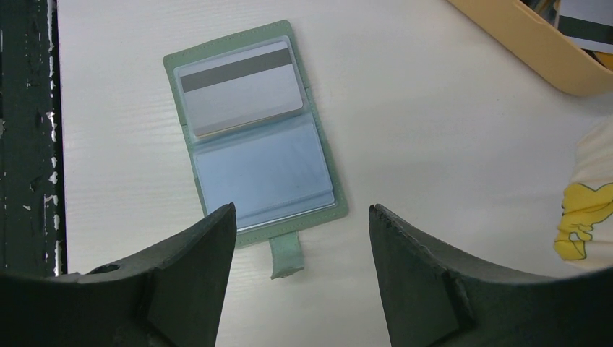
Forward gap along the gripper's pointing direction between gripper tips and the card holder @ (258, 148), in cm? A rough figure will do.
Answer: About 8 cm, forward only.
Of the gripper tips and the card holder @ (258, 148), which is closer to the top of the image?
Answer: The card holder @ (258, 148) is closer to the top edge than the gripper tips.
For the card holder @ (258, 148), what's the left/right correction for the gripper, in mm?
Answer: 33 mm to the left.
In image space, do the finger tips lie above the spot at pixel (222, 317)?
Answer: Yes.
